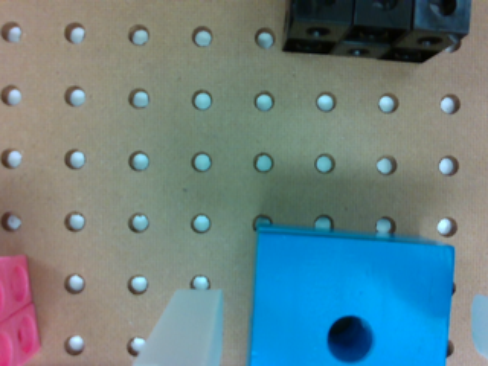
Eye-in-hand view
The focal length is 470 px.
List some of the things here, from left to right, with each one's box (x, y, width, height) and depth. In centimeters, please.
pink cube block: [0, 255, 32, 67], 17.8 cm
pink cube block: [0, 303, 40, 63], 17.6 cm
blue block: [249, 227, 205, 139], 16.3 cm
black cube block: [284, 0, 70, 53], 15.9 cm
black cube block: [346, 0, 67, 44], 15.4 cm
black cube block: [381, 47, 57, 16], 18.2 cm
black cube block: [395, 0, 76, 55], 15.4 cm

